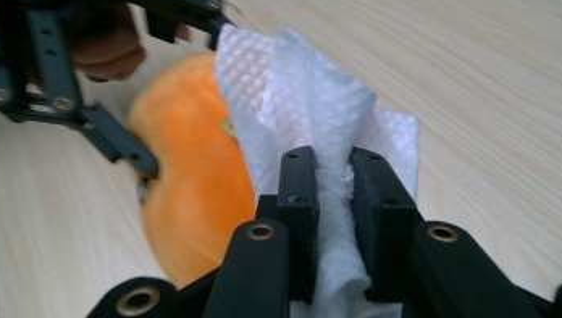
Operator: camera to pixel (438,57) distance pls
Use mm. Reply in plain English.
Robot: Relative to the camera, pixel (438,57) sits at a depth of 295mm.
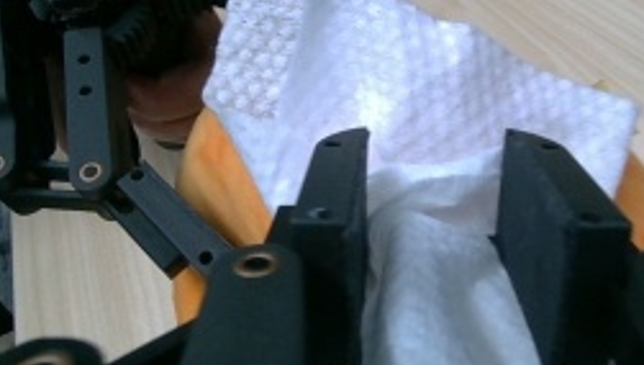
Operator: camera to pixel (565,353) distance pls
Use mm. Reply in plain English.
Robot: Relative to the camera, pixel (565,353) sits at a depth of 75mm.
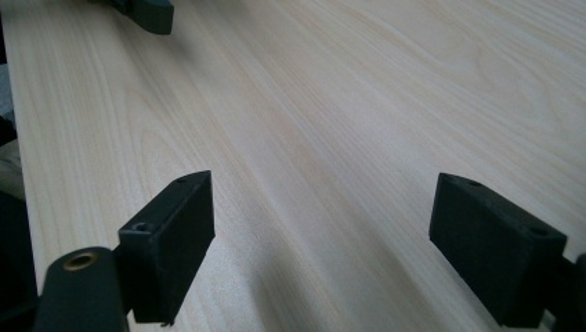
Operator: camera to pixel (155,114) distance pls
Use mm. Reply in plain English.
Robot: Relative to the camera, pixel (155,114) sits at a depth of 174mm.
